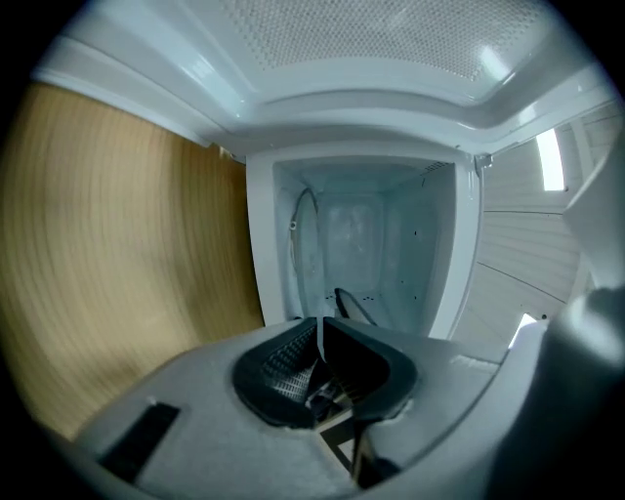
Point (320, 196) or point (266, 142): which one is farther away from the camera?
A. point (266, 142)
B. point (320, 196)
B
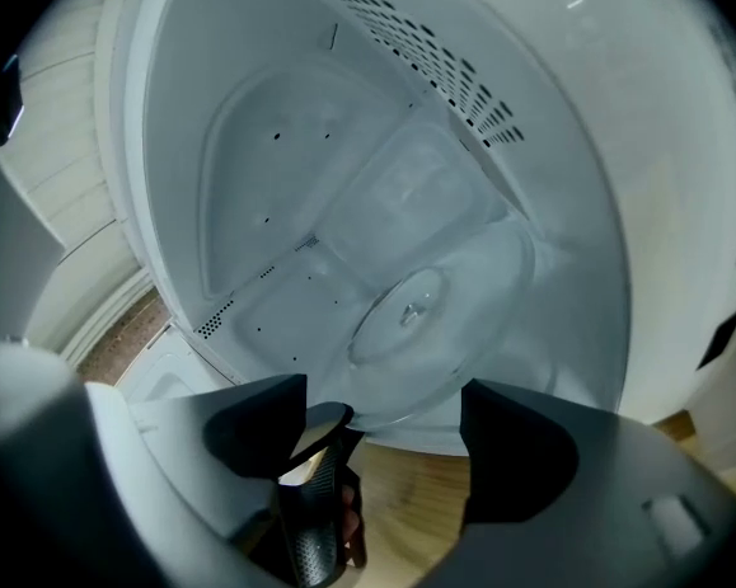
Point (314, 283) or point (495, 238): which one is farther away from the camera?
A. point (314, 283)
B. point (495, 238)
A
